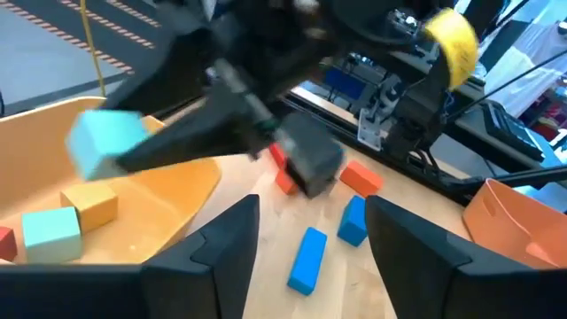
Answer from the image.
With respect to the orange tray seen at (164, 194), the teal cube seen at (50, 226) is positioned to the left in the frame.
Horizontally, the gripper falls on this side of the light blue cube seen at (109, 131) in the photo: right
Judged by distance to the camera, the orange tray seen at (164, 194) versus the light blue cube seen at (109, 131) is farther.
Gripper direction (vertical, image) to get away from the teal cube seen at (50, 226): up.
The teal cube seen at (50, 226) is the target; the vertical direction the light blue cube seen at (109, 131) needs to travel in the image is down.
Looking at the image, the light blue cube seen at (109, 131) is positioned relative to the orange tray seen at (164, 194) in this vertical direction: up.
